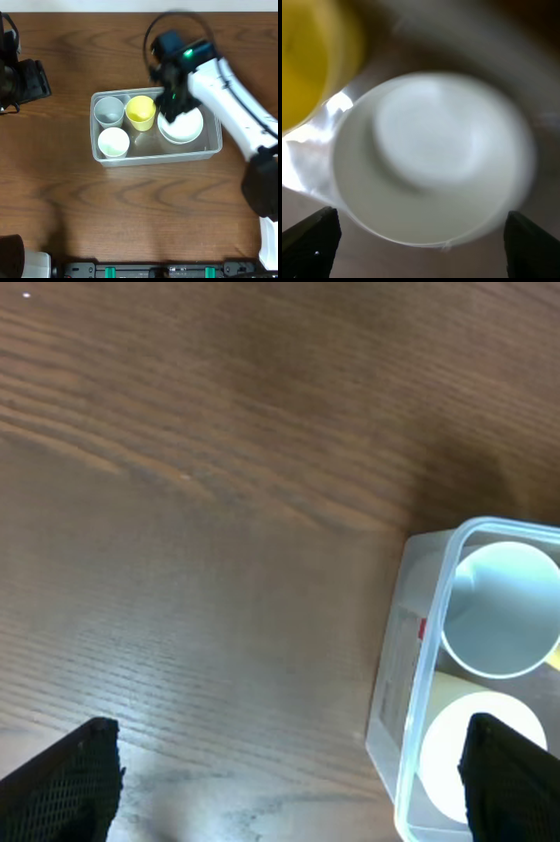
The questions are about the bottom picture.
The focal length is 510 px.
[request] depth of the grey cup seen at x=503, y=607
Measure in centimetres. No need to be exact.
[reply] Roughly 33 cm.
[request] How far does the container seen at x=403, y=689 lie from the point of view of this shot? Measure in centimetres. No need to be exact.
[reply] Roughly 29 cm.
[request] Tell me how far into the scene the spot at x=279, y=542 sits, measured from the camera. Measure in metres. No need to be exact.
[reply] Roughly 0.35 m.
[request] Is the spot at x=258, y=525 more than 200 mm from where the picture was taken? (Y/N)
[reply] Y.
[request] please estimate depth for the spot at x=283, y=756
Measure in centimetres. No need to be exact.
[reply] Roughly 36 cm.
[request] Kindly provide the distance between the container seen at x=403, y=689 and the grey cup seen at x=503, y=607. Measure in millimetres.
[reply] Roughly 94 mm.
